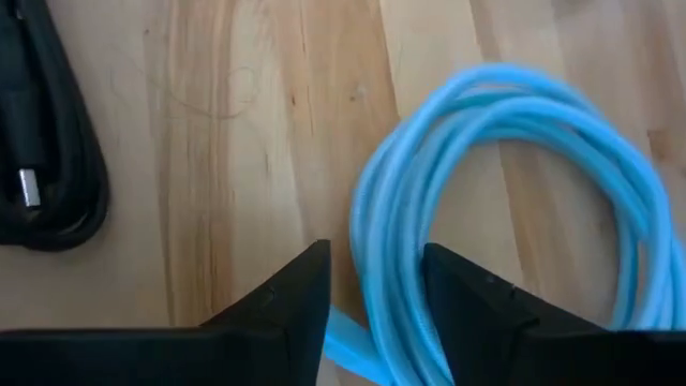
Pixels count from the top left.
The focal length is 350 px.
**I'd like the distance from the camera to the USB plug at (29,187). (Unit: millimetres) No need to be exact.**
86

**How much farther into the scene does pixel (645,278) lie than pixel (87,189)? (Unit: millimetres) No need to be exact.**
32

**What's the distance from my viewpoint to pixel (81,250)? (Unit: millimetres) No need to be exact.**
100

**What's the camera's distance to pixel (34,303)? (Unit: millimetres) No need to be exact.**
95

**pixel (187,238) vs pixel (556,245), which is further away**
pixel (556,245)

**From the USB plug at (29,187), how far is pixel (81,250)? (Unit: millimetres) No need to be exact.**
23

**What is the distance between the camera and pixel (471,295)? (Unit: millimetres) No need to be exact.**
74

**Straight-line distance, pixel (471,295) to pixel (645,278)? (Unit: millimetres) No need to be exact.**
101

